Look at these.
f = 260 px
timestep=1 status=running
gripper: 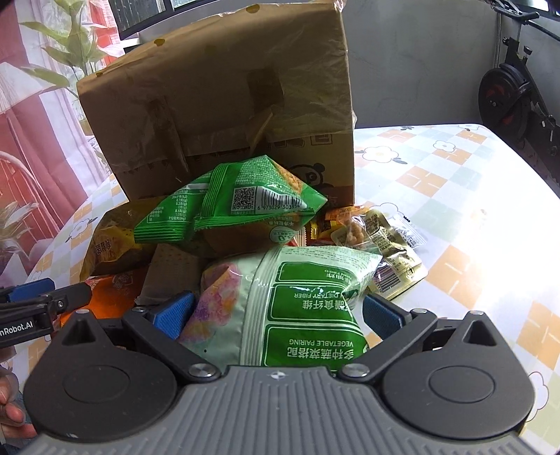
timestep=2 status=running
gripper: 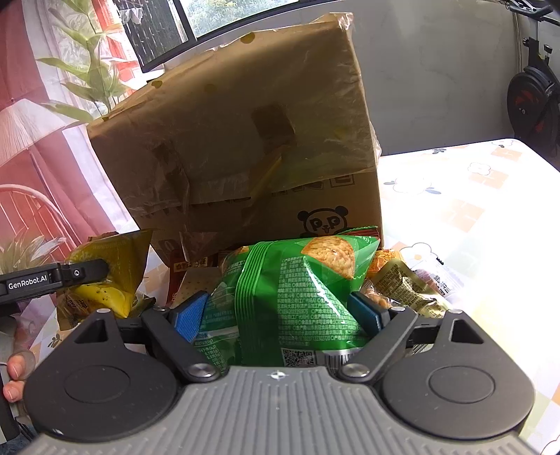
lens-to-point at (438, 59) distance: 103 cm.
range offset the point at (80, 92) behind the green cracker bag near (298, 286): 36 cm.
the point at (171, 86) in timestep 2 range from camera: 17 cm.
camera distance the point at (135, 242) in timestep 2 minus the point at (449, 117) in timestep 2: -99 cm.
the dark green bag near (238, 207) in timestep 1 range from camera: 17 cm.
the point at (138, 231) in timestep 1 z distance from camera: 17 cm.
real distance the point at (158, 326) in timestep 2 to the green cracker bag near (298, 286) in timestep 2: 6 cm.
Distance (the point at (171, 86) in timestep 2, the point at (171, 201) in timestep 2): 13 cm.
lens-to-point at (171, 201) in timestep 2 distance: 26 cm.
